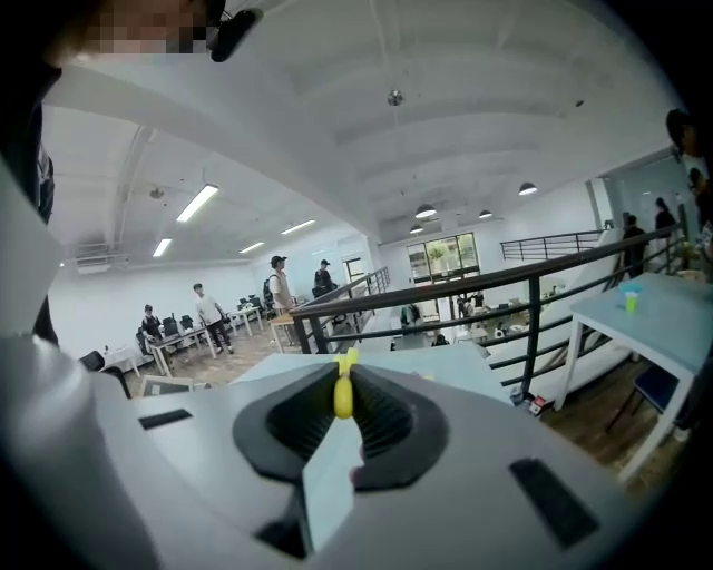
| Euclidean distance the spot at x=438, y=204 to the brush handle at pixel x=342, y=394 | 759 centimetres |
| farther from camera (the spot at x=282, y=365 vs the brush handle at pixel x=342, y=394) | The spot at x=282, y=365 |
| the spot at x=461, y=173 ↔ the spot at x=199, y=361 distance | 858 centimetres |
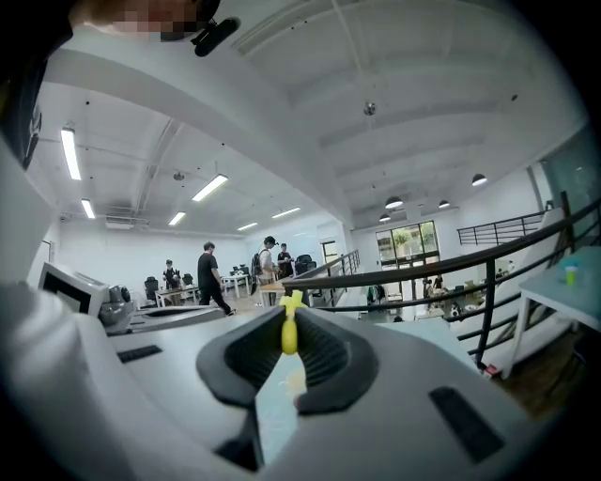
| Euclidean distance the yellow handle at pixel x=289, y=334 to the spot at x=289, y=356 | 63 centimetres |
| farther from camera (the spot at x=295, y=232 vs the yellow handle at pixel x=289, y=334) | The spot at x=295, y=232 |
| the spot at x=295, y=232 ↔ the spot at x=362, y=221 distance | 329 centimetres |
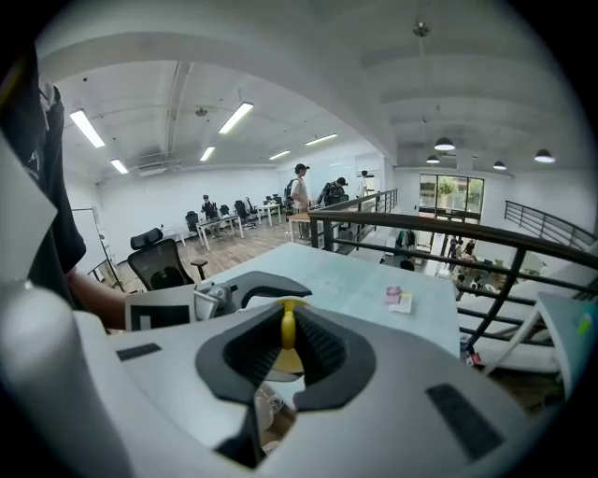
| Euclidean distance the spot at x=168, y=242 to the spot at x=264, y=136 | 503 centimetres |
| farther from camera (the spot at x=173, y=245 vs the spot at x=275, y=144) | The spot at x=275, y=144 |
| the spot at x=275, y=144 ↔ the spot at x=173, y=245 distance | 579 centimetres |
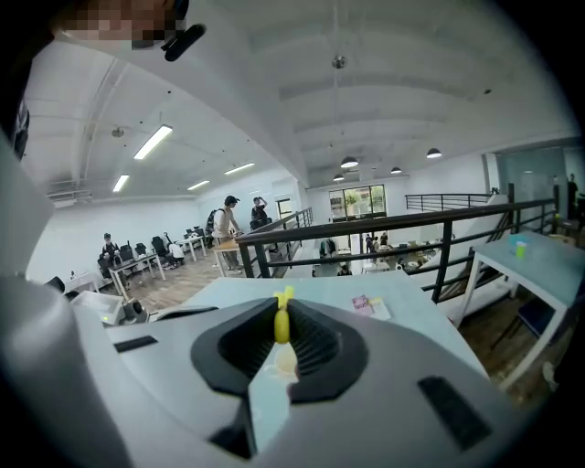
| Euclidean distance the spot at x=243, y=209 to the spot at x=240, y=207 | 16 centimetres |
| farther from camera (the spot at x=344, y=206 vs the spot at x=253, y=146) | The spot at x=344, y=206 |
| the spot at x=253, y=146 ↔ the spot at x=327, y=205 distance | 404 centimetres |
